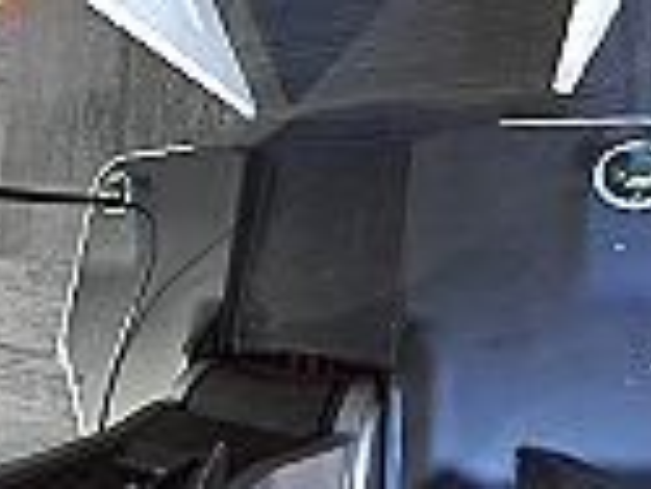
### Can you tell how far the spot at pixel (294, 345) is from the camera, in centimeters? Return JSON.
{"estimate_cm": 46.6}

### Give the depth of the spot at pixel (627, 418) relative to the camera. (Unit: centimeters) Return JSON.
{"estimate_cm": 34.6}

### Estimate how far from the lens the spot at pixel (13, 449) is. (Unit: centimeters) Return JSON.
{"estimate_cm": 90.7}

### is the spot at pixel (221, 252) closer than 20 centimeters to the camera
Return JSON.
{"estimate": false}

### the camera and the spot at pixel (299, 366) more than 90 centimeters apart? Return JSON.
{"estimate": false}

